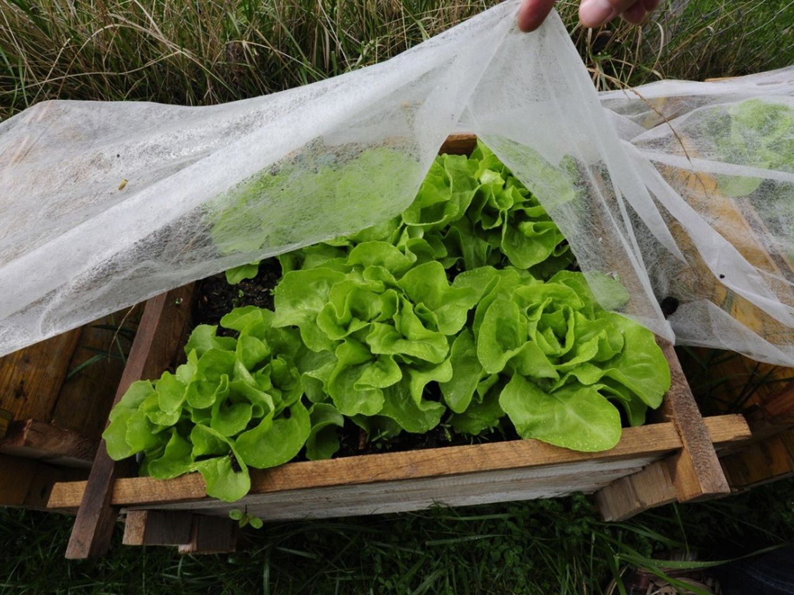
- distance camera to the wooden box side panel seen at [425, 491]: 79.4cm
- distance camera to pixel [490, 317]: 67.7cm
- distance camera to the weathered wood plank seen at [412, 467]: 66.8cm
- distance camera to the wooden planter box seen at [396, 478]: 67.1cm
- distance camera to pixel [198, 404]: 67.3cm
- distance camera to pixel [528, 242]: 77.5cm
